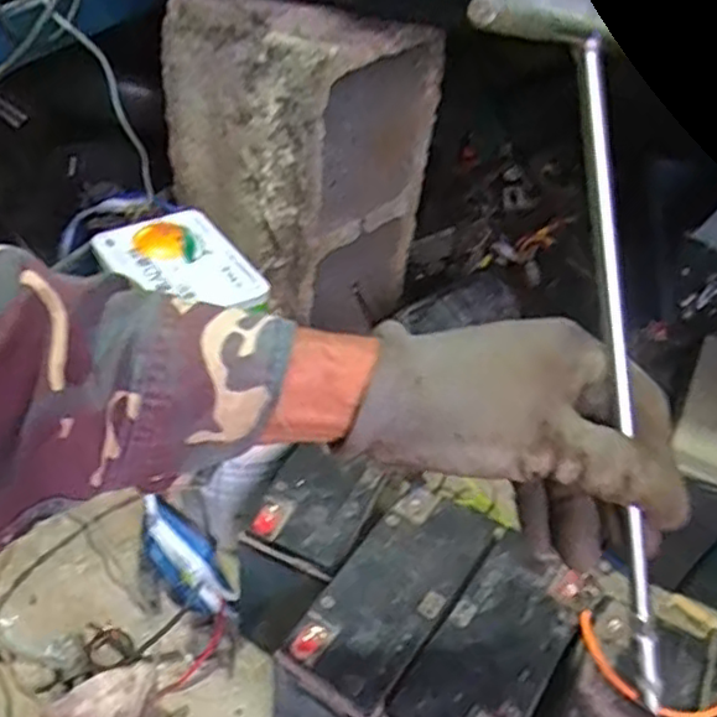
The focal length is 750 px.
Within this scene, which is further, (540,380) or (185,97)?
(185,97)

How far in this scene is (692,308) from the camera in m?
0.90

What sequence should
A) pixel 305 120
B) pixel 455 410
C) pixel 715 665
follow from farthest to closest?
pixel 305 120 > pixel 715 665 > pixel 455 410

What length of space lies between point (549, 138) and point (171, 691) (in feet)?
3.08

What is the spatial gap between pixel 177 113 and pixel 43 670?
1.676ft

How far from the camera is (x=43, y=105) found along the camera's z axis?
84.8 centimetres

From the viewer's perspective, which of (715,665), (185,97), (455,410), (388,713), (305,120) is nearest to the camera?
(455,410)

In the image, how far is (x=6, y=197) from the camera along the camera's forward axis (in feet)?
2.68

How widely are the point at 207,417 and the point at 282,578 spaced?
0.36 meters

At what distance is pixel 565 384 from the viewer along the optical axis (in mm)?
318

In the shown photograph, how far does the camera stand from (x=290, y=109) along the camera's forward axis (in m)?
0.62

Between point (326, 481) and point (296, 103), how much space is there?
0.981ft

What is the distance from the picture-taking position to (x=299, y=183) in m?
0.66

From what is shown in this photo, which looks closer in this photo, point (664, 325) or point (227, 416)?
point (227, 416)

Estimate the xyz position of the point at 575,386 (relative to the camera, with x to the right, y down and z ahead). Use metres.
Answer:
(0.089, 0.013, 0.320)

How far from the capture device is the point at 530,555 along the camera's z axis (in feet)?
1.77

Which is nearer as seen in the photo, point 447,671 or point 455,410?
point 455,410

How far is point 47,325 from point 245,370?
7.7 centimetres

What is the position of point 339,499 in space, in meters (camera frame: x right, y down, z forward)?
(-0.014, 0.106, 0.553)

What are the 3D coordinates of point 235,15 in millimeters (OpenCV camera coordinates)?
(-100, -272, 622)

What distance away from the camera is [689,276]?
946mm

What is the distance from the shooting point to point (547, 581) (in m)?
0.53

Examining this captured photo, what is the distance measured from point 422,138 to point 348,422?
1.645ft
